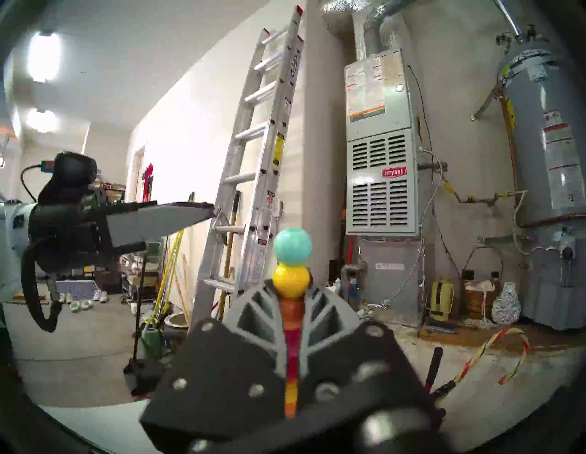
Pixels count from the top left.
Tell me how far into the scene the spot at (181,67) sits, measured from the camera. 2.6 meters.
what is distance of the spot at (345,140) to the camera 1.8 meters.
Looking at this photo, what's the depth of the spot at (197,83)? 2.4 meters.
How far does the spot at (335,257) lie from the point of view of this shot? 1.7 meters.
